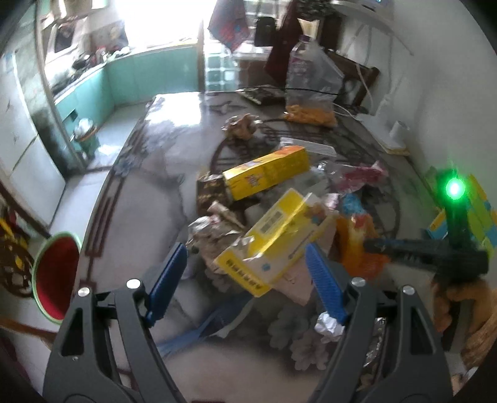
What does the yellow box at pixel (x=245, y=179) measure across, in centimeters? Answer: 4.8 cm.
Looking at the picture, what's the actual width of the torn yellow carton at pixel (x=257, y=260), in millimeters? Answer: 68 mm.
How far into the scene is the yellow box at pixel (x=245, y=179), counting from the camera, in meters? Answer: 0.278 m.
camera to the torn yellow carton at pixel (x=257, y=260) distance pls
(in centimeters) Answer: 20.2 cm.
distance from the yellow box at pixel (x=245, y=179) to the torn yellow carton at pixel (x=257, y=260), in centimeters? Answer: 12.2 cm.
